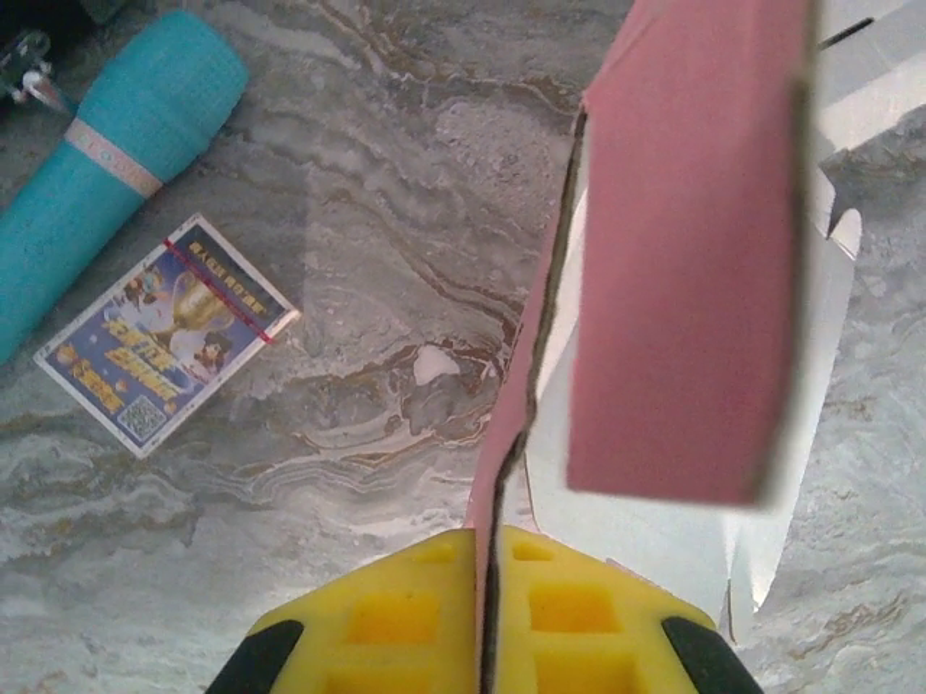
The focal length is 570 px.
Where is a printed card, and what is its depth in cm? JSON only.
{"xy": [167, 333], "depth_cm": 23.5}
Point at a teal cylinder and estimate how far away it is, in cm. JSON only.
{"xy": [116, 159], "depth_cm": 21.7}
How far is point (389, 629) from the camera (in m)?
0.072
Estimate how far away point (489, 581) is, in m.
0.071
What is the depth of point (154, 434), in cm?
23.2
